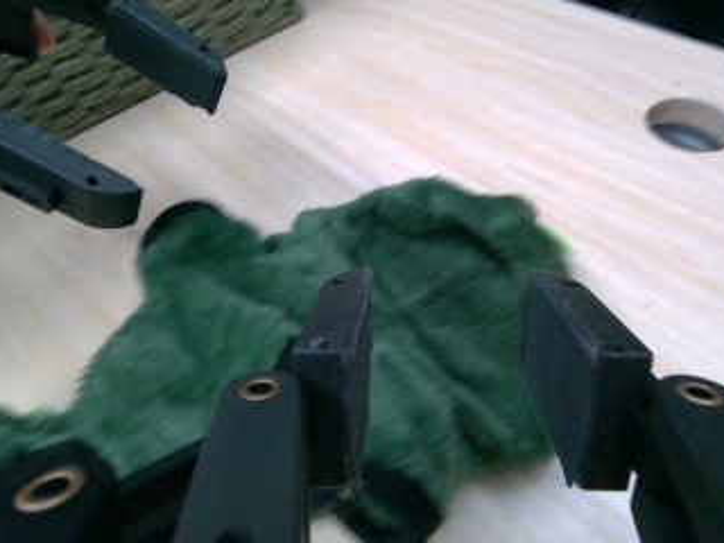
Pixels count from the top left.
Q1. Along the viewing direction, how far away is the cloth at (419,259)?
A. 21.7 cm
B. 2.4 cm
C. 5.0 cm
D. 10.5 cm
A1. A. 21.7 cm

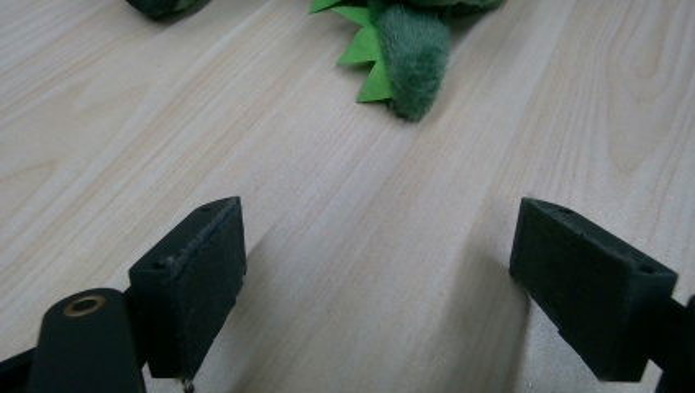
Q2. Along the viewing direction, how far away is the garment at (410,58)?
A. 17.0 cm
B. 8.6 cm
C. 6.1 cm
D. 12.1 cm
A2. D. 12.1 cm

